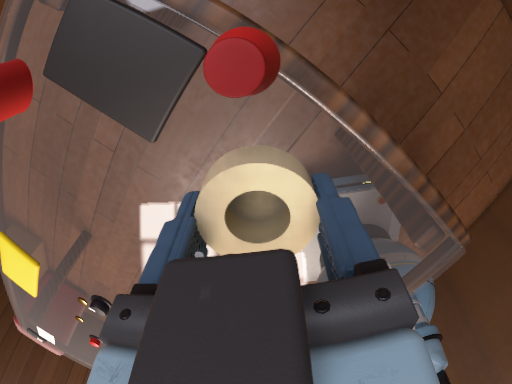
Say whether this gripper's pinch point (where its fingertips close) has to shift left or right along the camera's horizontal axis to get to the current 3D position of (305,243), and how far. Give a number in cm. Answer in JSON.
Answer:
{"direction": "right", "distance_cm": 2.7}

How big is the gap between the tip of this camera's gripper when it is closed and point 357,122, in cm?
21.7

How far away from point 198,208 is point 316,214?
6.3 centimetres

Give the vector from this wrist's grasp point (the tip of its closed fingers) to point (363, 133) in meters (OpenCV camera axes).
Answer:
(0.140, -0.083, 0.153)

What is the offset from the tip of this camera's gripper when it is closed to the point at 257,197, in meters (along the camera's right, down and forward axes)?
(-0.001, -0.002, -0.004)

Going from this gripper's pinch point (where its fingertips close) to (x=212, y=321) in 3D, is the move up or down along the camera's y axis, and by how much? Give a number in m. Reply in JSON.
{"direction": "down", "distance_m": 0.018}

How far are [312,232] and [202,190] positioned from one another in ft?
0.212

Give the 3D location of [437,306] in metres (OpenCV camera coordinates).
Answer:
(1.233, 0.778, 1.308)

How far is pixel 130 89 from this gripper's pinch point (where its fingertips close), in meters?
0.210

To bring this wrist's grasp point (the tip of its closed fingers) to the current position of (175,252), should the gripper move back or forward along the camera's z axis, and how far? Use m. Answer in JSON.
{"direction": "back", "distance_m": 0.050}

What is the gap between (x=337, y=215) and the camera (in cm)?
11.0

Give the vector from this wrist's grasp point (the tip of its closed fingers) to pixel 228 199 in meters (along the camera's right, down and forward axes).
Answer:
(-0.016, -0.002, -0.027)

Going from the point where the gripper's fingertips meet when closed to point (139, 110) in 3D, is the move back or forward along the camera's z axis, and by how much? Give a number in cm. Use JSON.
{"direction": "forward", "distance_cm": 10.6}

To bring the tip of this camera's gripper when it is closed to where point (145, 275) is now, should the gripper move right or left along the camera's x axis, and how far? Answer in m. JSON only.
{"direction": "left", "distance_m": 0.048}

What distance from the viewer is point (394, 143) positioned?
317 mm

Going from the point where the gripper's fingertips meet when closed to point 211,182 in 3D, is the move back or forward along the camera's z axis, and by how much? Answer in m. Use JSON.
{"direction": "back", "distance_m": 0.034}

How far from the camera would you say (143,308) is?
0.070m

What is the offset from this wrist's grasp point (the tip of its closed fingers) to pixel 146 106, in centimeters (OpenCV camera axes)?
(-12.6, -10.3, 10.4)

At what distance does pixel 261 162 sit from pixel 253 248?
2.18 inches

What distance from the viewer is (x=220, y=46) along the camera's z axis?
0.291 feet
